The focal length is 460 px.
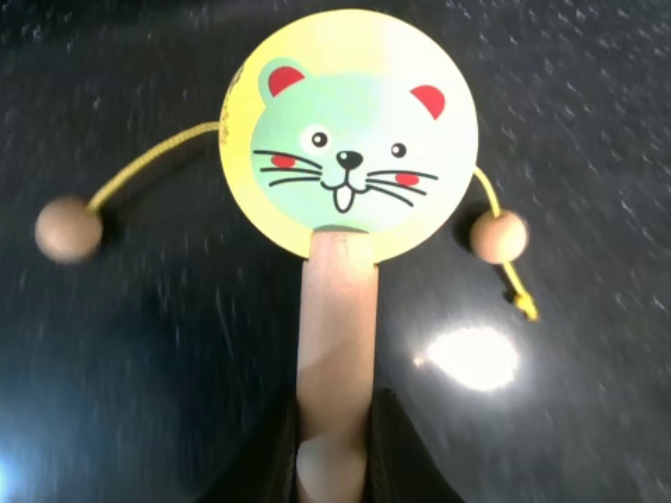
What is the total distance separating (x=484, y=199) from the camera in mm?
106

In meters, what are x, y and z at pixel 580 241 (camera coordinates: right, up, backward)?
(0.057, 0.002, -0.107)

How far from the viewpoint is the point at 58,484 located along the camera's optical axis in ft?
0.319

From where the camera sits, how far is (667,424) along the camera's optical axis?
11.0 centimetres

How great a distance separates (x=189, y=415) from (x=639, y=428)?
0.347ft

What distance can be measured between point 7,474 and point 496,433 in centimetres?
10.8

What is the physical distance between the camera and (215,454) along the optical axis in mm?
100

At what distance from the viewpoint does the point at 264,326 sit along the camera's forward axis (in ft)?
0.332

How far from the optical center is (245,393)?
101 millimetres

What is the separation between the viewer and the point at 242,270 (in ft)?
0.331

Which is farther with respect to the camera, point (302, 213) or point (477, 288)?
point (477, 288)

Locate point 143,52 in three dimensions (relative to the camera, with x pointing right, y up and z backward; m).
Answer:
(-0.042, 0.043, -0.099)

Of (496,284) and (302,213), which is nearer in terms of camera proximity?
(302,213)

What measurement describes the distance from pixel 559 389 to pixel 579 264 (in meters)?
0.030

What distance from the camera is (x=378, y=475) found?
0.214 ft

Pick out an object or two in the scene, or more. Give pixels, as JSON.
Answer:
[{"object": "rattle drum", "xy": [350, 147]}]
